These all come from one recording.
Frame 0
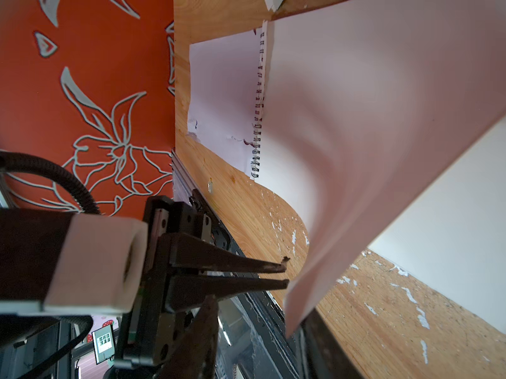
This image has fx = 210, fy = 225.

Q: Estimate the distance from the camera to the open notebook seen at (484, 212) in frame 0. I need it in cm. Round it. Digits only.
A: 13
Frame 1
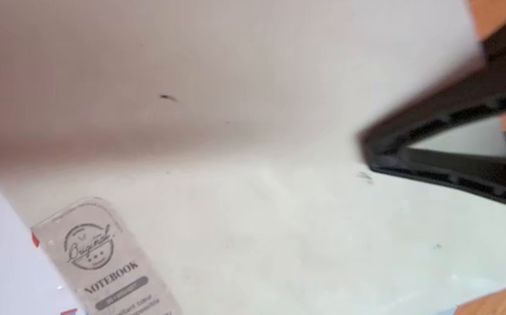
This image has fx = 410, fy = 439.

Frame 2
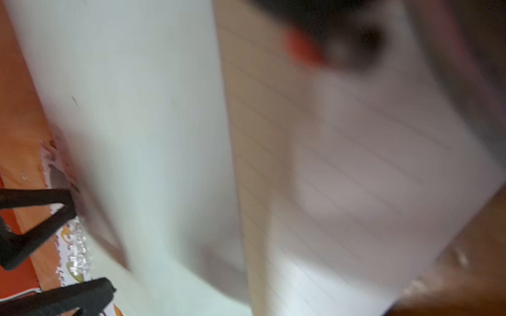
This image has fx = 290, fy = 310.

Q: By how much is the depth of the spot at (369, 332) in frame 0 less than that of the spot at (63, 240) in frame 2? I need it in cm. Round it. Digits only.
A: 5
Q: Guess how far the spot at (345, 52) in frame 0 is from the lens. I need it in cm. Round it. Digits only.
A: 19
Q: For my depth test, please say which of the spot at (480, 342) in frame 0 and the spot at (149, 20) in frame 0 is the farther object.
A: spot at (149, 20) in frame 0
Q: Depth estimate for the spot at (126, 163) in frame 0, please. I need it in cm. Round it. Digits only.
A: 66
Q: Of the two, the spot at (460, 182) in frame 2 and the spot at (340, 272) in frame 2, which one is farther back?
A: spot at (340, 272) in frame 2
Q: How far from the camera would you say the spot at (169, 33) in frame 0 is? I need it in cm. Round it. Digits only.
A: 56
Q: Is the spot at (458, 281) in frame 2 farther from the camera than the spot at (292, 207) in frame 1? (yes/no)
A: no
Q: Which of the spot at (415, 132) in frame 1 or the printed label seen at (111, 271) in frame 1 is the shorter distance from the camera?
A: spot at (415, 132) in frame 1
